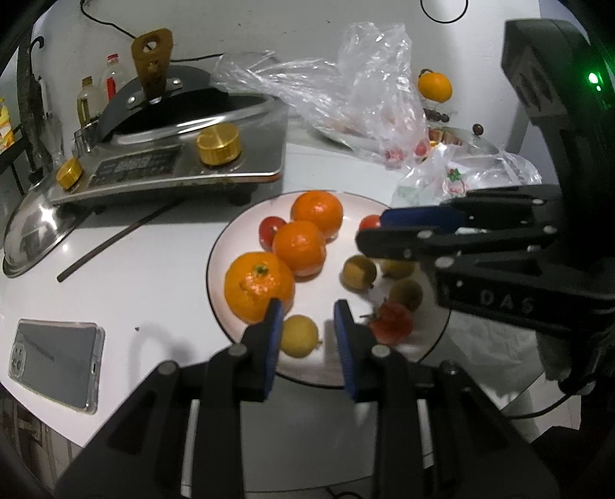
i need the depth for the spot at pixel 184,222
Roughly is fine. Approximately 23 cm
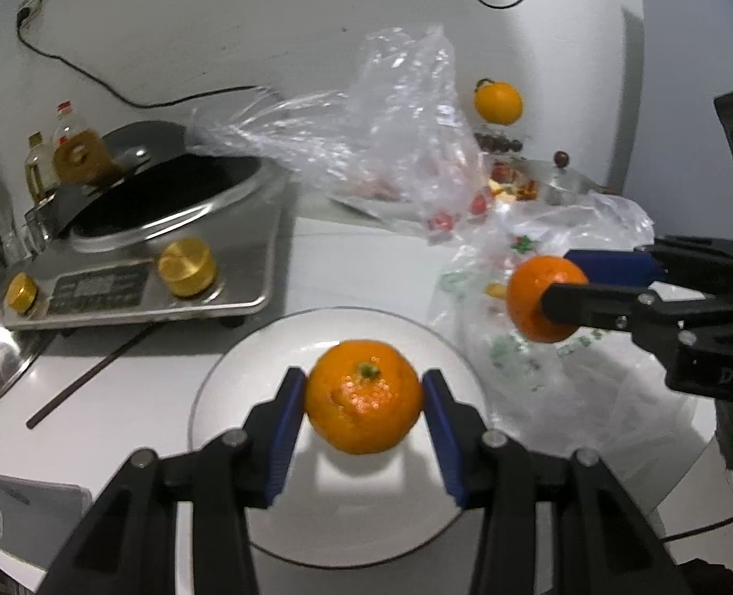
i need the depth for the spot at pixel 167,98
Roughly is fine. Approximately 45 cm
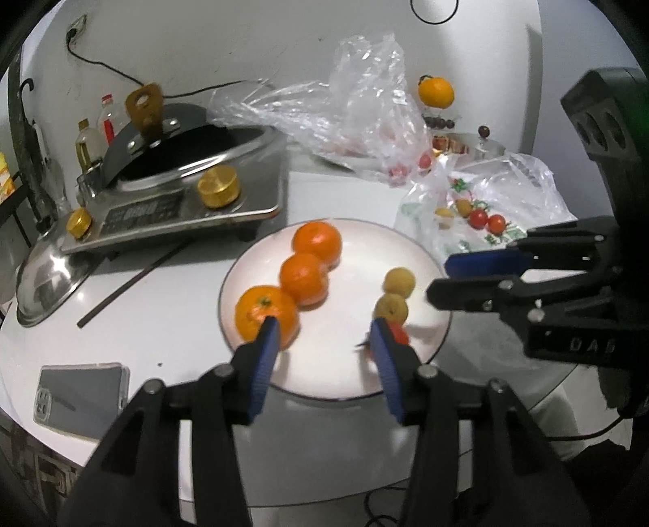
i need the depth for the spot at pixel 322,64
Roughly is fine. Approximately 49 cm
